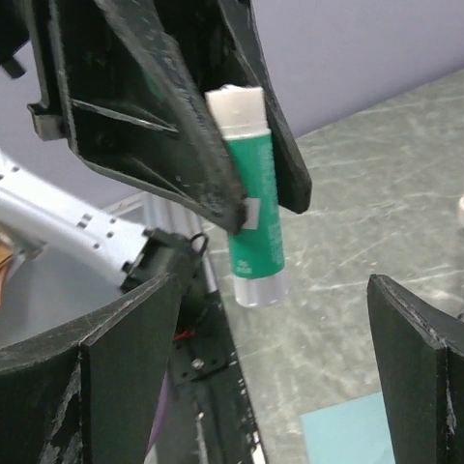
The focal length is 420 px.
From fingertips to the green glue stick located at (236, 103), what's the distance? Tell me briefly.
It measures 6.2 centimeters.
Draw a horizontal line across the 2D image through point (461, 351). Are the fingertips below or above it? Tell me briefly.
In the 2D image, the fingertips are above point (461, 351).
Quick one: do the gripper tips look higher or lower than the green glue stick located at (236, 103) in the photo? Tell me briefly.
In the photo, the gripper tips appear lower than the green glue stick located at (236, 103).
